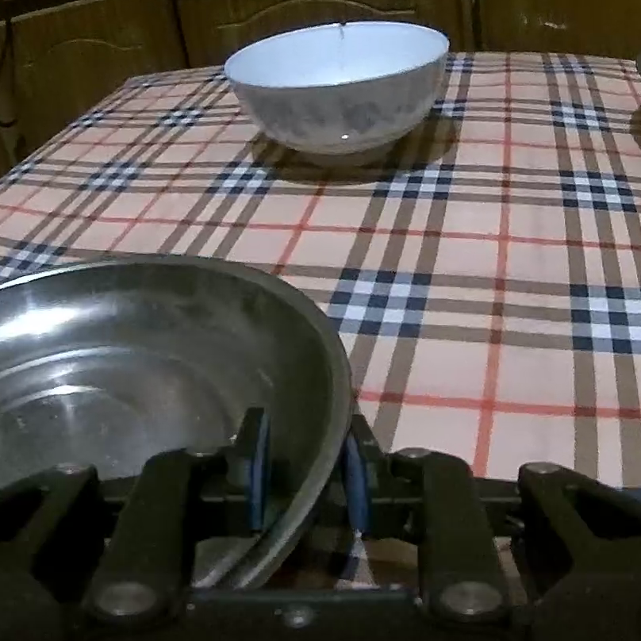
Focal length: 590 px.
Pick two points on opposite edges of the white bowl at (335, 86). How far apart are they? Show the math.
True size ≈ 11.4 cm
Opposite edges: (235, 95), (447, 83)
Apparent size = √((447 - 235)² + (95 - 83)²) = 212 px
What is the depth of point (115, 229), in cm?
32.5
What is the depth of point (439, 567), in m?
0.061
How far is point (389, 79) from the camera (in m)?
0.270
